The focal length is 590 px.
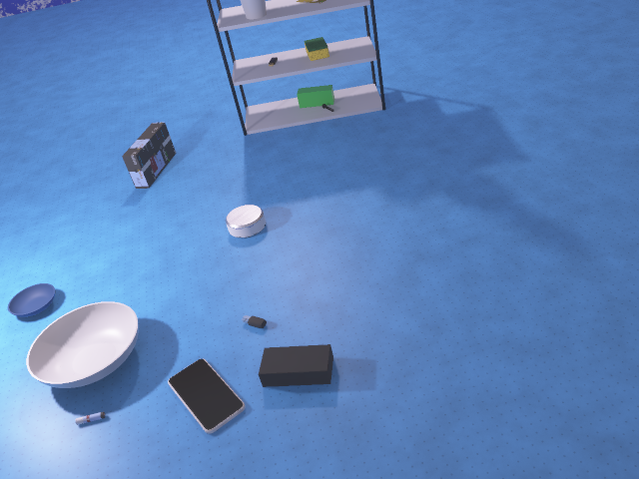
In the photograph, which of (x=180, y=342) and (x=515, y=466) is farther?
(x=180, y=342)

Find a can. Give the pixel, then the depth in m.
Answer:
(246, 222), 1.284 m

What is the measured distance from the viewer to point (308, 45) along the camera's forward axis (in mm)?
1658

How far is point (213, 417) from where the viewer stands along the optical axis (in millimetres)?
918

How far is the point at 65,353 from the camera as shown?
1.093 m

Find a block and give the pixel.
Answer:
(316, 96)

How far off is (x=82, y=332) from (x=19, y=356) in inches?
4.76

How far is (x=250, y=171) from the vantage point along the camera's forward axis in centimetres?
153.2

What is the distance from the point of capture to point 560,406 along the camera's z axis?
829 millimetres

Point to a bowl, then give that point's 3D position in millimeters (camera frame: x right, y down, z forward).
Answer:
(32, 299), at (-587, 124, 1246)

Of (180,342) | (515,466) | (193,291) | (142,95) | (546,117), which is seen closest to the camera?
(515,466)

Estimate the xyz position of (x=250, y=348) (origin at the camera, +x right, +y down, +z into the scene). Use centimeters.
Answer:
(-12.0, 18.9, 103.2)

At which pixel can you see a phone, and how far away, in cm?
(206, 395), 95.6 cm

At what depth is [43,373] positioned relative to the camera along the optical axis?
40.88 inches

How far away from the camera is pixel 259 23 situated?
5.001 feet

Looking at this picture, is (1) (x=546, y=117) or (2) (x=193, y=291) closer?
(2) (x=193, y=291)

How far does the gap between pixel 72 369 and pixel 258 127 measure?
88.8 centimetres

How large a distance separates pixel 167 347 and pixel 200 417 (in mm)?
190

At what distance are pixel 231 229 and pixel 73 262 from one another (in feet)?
1.187

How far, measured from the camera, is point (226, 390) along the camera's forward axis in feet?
3.137

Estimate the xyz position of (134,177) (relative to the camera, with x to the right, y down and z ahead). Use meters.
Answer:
(-0.471, -0.159, 1.535)
